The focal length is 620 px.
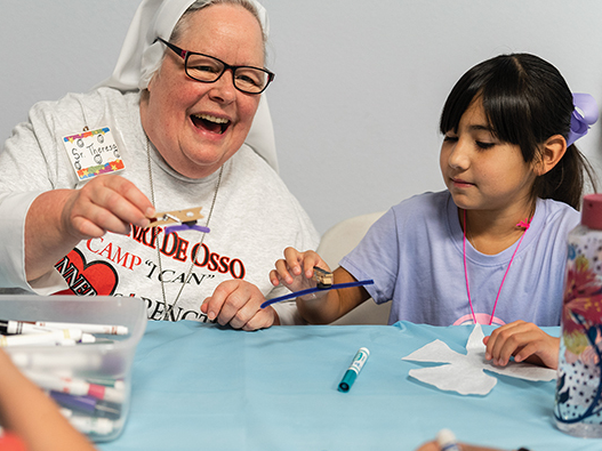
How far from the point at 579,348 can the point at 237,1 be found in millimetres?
1215

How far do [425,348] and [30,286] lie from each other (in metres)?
0.81

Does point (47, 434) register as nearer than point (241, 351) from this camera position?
Yes

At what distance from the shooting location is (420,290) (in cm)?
170

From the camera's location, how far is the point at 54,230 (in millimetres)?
1144

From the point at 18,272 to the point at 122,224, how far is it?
0.33 metres

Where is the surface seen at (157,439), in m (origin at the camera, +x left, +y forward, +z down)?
(0.18, 0.77, 0.27)

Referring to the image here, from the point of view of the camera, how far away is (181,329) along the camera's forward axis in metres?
1.21

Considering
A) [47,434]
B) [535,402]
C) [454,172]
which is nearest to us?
[47,434]

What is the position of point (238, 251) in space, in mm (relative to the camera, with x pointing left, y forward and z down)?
(166, 1627, 69)

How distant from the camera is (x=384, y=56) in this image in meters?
2.40

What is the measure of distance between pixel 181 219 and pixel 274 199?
71 centimetres

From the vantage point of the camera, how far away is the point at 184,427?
80 cm

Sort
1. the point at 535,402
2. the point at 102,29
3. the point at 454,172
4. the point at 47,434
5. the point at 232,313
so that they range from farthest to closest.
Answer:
the point at 102,29 → the point at 454,172 → the point at 232,313 → the point at 535,402 → the point at 47,434

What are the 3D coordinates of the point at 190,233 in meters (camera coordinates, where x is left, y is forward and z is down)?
(0.28, 1.58, 0.02)

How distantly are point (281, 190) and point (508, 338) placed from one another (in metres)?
0.93

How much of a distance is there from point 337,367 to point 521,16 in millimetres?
1892

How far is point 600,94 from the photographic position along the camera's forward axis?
2554 millimetres

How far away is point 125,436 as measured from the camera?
0.77m

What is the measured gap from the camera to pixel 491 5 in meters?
2.43

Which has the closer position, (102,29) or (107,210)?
(107,210)

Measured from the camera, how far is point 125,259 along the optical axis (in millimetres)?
1483

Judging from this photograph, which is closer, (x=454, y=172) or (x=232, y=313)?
(x=232, y=313)
